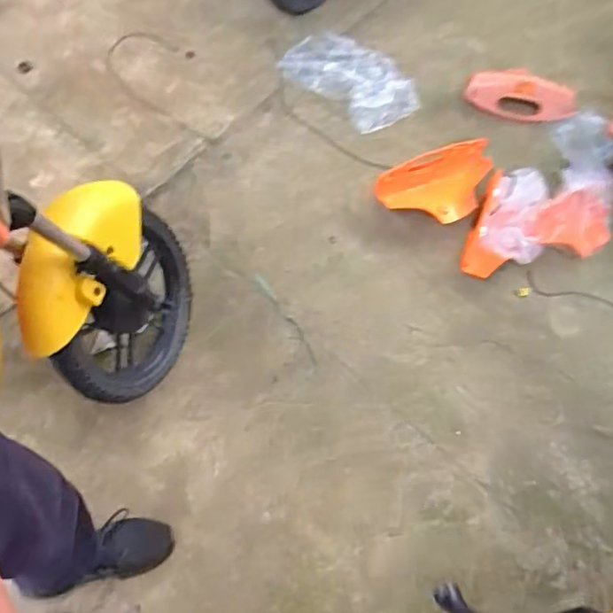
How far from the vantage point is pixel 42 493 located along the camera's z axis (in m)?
0.632

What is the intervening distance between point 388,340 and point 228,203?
1.801ft

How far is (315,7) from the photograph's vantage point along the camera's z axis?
64.53 inches

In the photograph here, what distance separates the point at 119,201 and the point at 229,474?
60.1 centimetres

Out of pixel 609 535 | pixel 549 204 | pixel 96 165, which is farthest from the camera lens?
pixel 96 165

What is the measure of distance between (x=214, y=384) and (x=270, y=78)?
888mm

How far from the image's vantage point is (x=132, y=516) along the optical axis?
1.083 m

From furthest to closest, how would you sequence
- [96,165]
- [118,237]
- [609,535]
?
[96,165] > [609,535] > [118,237]

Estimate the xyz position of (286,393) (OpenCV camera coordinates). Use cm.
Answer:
(-4.5, 19.7, 121.0)

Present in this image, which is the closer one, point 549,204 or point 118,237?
point 118,237

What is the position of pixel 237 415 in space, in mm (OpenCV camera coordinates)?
(-152, 242, 1187)

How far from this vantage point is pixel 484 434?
117.5 centimetres

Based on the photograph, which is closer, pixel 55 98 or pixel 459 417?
pixel 459 417

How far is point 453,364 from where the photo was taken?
123.0 cm

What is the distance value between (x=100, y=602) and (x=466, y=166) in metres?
1.253

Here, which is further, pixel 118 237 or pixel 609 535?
pixel 609 535

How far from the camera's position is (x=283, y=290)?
129.2 cm

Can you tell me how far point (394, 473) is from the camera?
1.137m

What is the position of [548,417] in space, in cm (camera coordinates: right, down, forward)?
(53.4, 24.5, 118.1)

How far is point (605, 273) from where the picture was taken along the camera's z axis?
130.0 cm

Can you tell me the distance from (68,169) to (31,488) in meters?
1.040

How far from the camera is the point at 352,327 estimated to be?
49.93 inches

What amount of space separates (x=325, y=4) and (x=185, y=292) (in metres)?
1.058
